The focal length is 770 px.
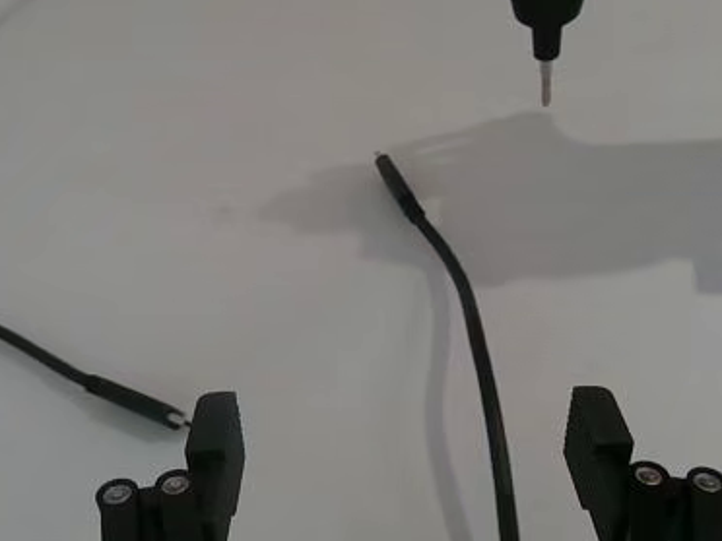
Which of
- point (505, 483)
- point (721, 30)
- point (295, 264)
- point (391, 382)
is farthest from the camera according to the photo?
point (721, 30)

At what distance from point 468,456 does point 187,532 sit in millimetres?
108

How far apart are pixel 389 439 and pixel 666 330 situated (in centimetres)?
9.4

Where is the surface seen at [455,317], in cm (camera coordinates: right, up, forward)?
(3.3, -1.6, 26.5)

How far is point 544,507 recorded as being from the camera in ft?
0.662

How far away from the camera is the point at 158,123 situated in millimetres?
408

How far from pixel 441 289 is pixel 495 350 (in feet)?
0.124

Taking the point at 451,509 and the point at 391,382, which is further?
the point at 391,382

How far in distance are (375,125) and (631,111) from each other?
116 mm

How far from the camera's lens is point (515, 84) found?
1.213 ft

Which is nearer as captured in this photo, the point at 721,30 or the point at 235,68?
the point at 721,30

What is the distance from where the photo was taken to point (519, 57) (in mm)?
388

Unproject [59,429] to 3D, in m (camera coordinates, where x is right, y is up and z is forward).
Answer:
(-0.099, -0.052, 0.249)

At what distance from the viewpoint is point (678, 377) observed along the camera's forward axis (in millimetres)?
223

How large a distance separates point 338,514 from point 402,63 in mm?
270

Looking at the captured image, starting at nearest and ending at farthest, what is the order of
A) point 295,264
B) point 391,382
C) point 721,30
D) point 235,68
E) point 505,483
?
1. point 505,483
2. point 391,382
3. point 295,264
4. point 721,30
5. point 235,68

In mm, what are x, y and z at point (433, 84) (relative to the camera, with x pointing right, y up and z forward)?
(36, 92, 389)

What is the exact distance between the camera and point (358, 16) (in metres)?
0.476

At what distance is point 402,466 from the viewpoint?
0.223 meters

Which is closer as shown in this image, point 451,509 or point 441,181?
point 451,509

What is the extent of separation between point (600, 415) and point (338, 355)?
0.121 m

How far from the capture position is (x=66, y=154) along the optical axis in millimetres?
389

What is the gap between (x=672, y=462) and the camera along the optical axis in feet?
0.663
